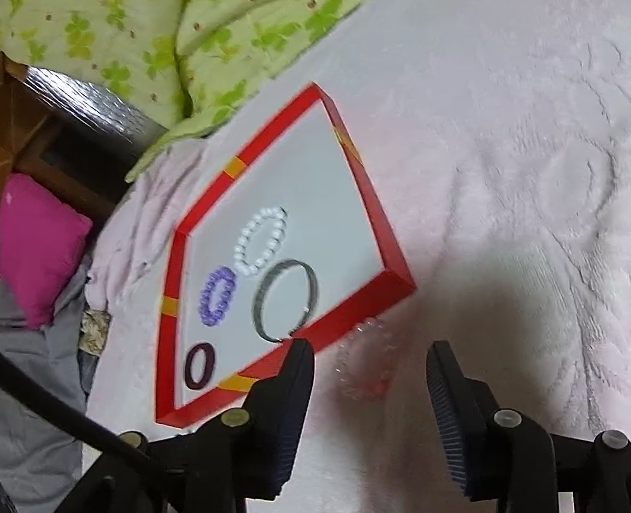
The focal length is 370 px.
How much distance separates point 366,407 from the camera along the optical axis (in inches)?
7.41

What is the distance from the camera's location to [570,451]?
62 mm

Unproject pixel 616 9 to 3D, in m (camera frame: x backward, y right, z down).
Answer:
(-0.162, 0.223, -0.195)

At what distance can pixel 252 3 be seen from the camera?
656mm

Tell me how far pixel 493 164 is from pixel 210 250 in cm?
31.7

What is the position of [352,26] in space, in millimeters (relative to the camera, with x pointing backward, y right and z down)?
(-478, 46, -349)

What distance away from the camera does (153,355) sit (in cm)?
45.1

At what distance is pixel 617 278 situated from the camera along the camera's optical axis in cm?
12.1

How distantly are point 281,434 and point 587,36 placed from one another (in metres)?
0.302

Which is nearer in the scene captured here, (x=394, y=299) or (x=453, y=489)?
(x=453, y=489)

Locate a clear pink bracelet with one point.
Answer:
[346,372]

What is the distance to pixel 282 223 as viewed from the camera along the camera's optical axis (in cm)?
31.8

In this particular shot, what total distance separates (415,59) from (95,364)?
90.2 centimetres

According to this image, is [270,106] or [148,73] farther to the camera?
[148,73]

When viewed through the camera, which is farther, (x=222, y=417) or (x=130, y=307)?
(x=130, y=307)

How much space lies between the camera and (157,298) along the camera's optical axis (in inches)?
20.15

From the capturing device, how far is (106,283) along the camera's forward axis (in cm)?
76.0

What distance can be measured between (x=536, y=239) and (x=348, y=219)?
136 millimetres
